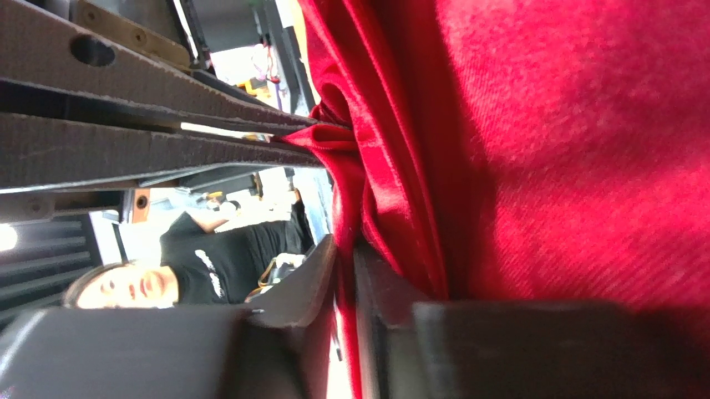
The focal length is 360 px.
Measured from the camera, the spot at pixel (470, 358) is 3 cm away.
Measured from the camera, the spot at pixel (485, 237) is 8 cm away.
Measured from the camera, the spot at pixel (182, 18) is 31 cm away.
Measured from the camera, the spot at pixel (457, 118) is 8 cm away.
Measured from the camera, the spot at pixel (505, 77) is 7 cm away.
Measured from the camera, the spot at pixel (457, 184) is 9 cm away.
The spot at pixel (457, 118) lies at a distance from the spot at pixel (470, 358) of about 6 cm.
The camera depth at the spot at pixel (291, 93) is 32 cm.
